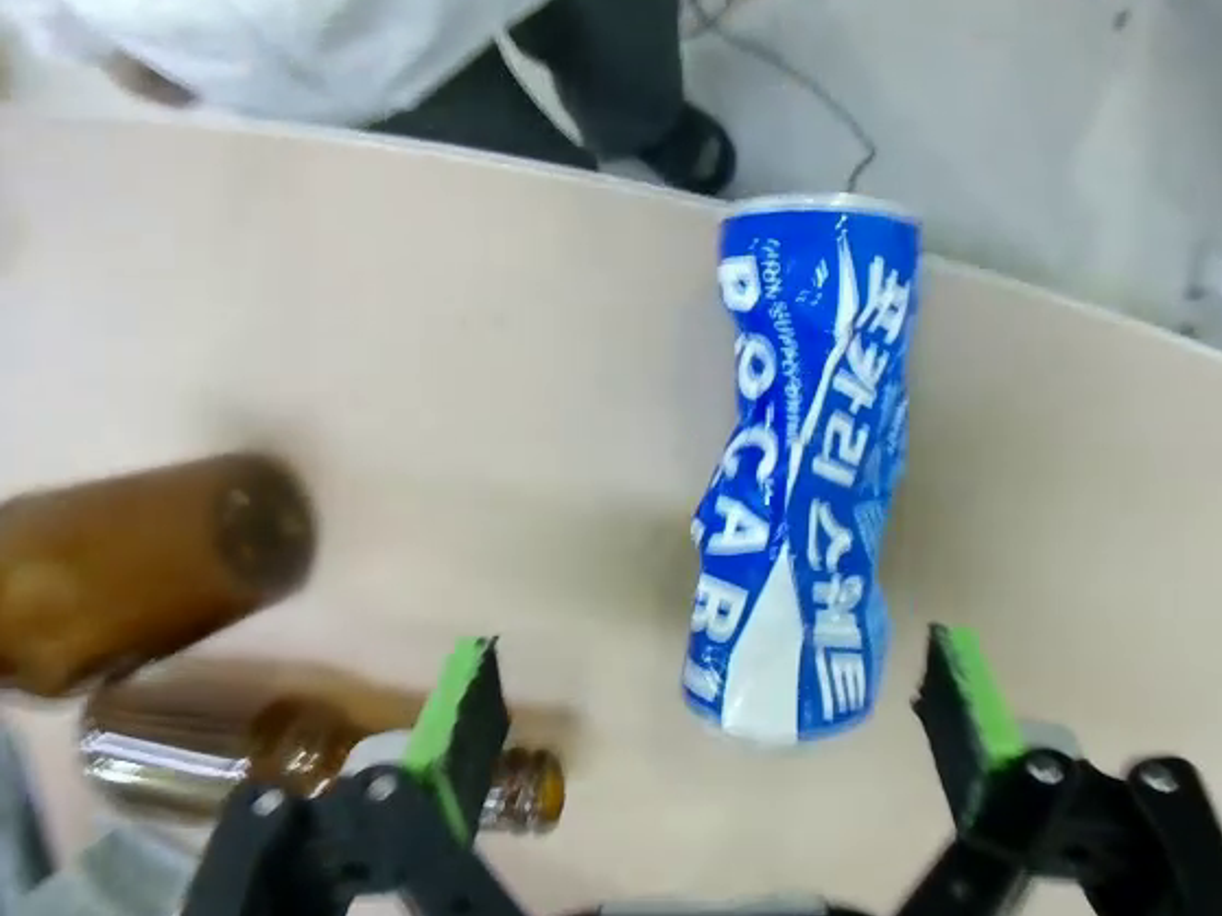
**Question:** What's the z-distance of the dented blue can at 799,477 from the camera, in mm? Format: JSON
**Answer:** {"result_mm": 182}

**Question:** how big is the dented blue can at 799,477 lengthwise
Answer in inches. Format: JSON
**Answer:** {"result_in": 5}

